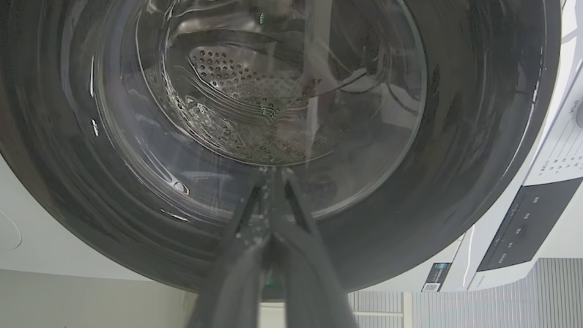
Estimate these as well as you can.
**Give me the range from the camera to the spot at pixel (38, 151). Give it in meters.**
0.345 meters.

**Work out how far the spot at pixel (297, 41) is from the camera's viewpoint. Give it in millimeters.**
354 millimeters.

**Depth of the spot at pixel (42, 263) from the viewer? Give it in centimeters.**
51.6 centimeters.

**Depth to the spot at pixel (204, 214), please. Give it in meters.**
0.430 meters.

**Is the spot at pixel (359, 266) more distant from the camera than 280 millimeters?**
Yes.

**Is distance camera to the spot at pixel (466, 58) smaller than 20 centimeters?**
No.

